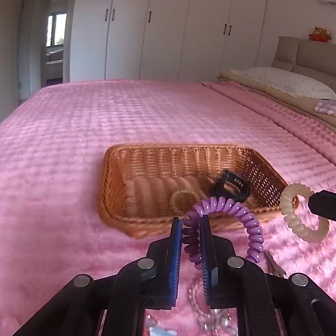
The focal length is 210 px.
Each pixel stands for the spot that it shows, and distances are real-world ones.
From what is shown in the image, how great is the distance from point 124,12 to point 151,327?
2.174 meters

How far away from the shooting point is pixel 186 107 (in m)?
0.818

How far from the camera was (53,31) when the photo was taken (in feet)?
10.102

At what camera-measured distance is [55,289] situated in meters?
0.186

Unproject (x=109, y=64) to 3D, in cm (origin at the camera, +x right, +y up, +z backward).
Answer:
(-59.3, 100.2, -180.3)

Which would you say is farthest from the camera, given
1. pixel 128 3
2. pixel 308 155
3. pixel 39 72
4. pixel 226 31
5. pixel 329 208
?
pixel 39 72

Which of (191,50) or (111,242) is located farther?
(191,50)

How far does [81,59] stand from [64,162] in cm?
175.8

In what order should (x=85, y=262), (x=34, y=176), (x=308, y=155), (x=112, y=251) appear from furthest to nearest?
(x=308, y=155) > (x=34, y=176) > (x=112, y=251) > (x=85, y=262)

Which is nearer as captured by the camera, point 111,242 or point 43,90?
point 111,242

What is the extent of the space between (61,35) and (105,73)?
112.49 inches

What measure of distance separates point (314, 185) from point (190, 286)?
0.411 meters

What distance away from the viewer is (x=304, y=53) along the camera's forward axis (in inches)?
50.26

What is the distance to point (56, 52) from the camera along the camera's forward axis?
3.535m

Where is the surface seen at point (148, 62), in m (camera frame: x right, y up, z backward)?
(-0.213, 1.058, -1.905)

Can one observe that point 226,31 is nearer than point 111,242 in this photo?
No

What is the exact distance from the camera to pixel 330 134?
2.274ft

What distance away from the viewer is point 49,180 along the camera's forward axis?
1.154 ft

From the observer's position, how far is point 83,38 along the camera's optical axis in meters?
1.569

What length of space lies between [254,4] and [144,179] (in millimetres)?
2560

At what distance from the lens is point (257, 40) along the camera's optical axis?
1.999 metres

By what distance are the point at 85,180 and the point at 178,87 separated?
0.994 m

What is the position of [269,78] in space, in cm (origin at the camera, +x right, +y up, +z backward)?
(65.2, 60.4, -116.2)
